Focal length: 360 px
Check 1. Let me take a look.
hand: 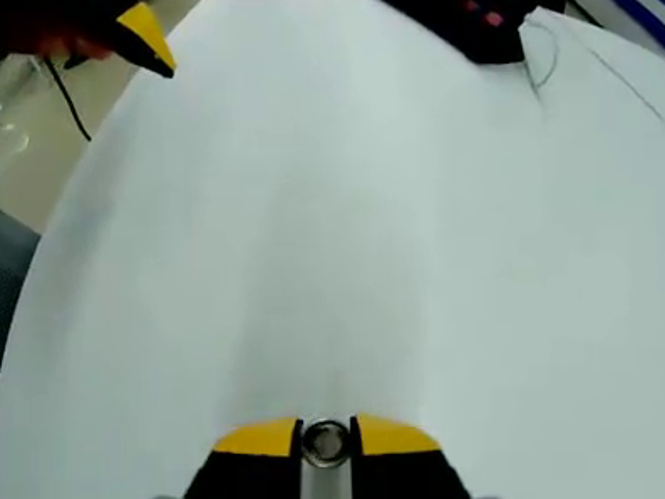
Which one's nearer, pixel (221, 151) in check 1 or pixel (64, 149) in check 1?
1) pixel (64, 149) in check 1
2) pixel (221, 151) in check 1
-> 2) pixel (221, 151) in check 1
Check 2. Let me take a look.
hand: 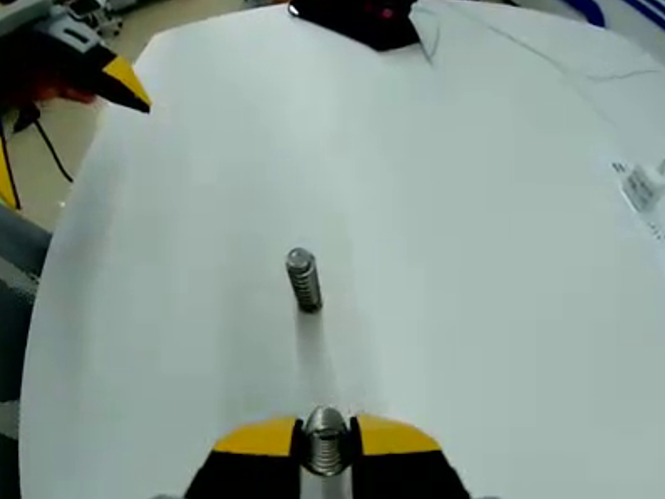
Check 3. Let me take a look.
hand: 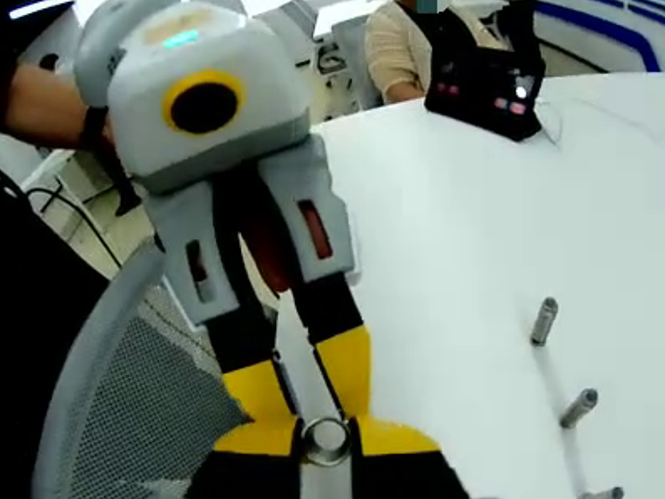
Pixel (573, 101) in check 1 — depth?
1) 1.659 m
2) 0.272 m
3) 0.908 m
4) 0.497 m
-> 2) 0.272 m
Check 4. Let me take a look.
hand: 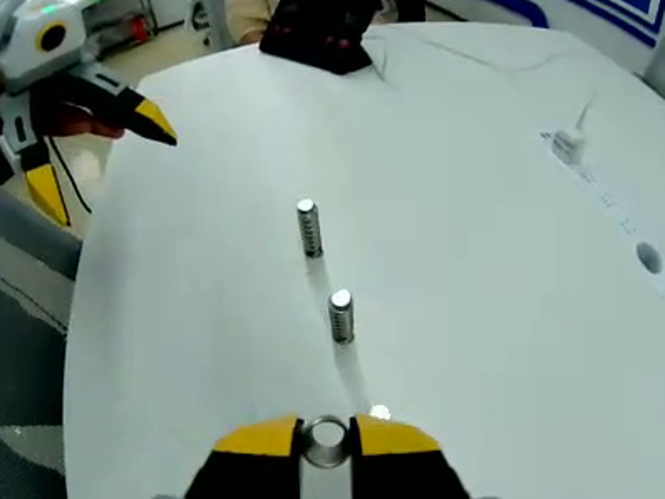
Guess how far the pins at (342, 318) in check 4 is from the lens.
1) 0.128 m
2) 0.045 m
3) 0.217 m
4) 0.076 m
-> 3) 0.217 m
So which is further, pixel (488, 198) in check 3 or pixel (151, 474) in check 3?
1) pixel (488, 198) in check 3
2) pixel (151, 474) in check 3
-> 1) pixel (488, 198) in check 3
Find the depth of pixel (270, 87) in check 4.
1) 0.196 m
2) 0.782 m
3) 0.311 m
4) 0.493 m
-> 4) 0.493 m
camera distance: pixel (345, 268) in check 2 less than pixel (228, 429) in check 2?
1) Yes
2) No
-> 2) No
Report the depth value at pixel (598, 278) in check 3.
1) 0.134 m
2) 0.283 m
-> 2) 0.283 m
